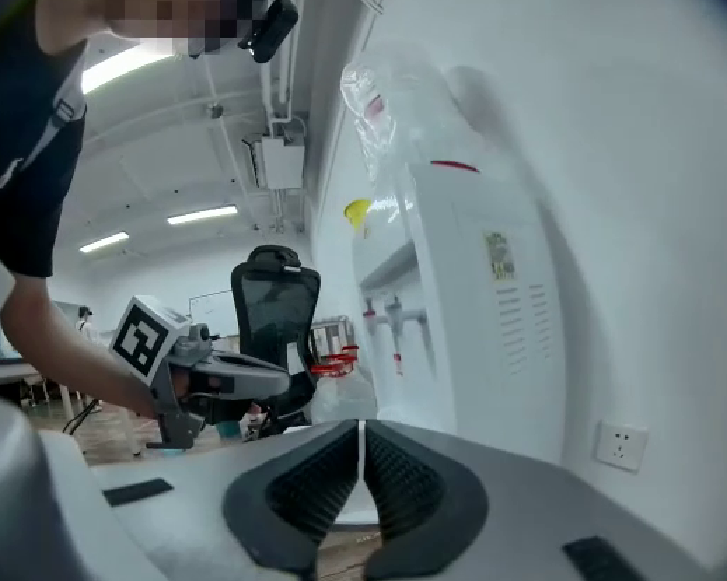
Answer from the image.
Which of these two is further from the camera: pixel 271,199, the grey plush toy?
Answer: no grey plush toy visible
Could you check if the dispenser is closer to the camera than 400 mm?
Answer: yes
